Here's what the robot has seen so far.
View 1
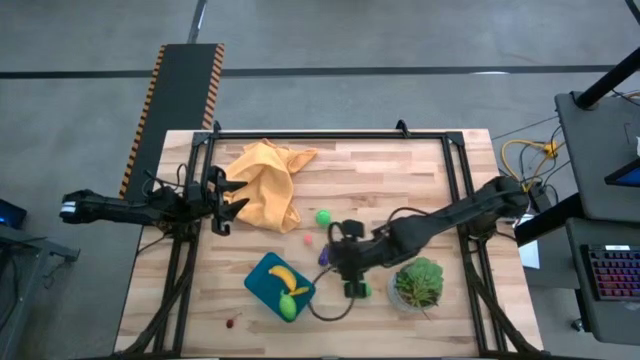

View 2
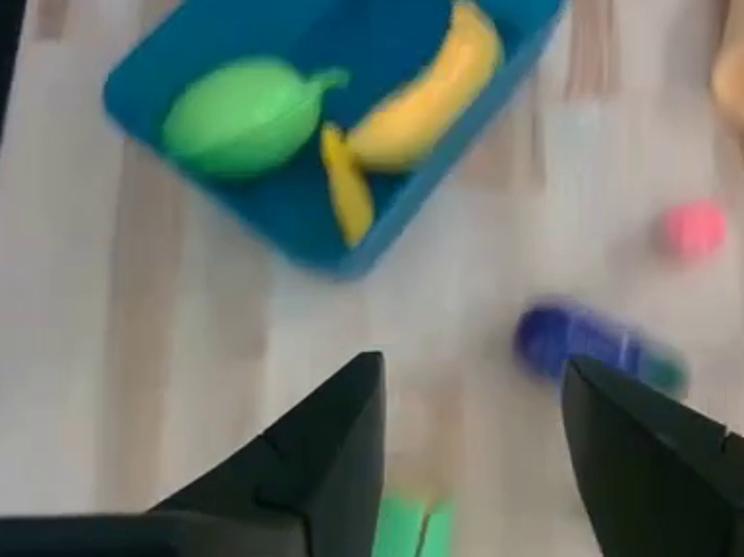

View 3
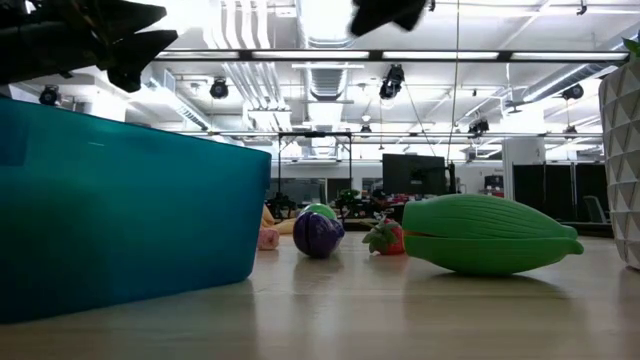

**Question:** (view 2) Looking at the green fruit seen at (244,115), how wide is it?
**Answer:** 64 mm

